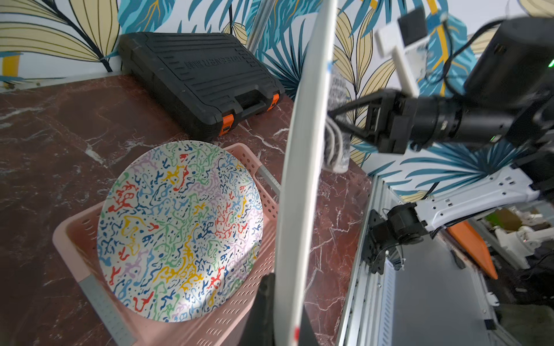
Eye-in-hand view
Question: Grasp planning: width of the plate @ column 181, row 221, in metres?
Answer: 0.247 m.

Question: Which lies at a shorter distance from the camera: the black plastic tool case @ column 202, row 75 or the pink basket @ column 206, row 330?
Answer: The pink basket.

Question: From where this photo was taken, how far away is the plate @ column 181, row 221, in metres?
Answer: 0.299 m.

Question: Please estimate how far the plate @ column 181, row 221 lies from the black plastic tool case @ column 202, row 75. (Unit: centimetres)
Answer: 34.5 cm.

